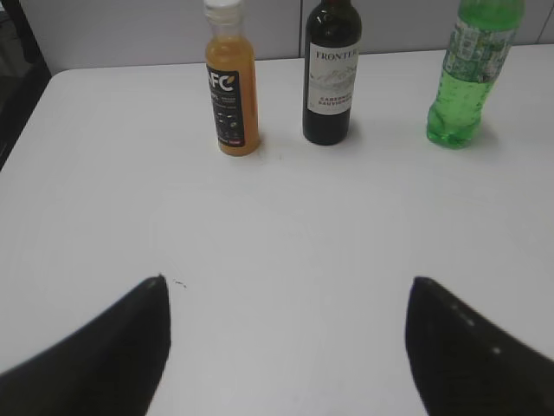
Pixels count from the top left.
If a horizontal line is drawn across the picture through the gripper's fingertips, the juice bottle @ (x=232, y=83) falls above it.
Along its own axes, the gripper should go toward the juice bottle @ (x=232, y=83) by 55 mm left and 26 mm up.
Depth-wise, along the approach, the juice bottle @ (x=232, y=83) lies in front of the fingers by 367 mm.
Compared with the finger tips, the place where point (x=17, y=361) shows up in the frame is lower.
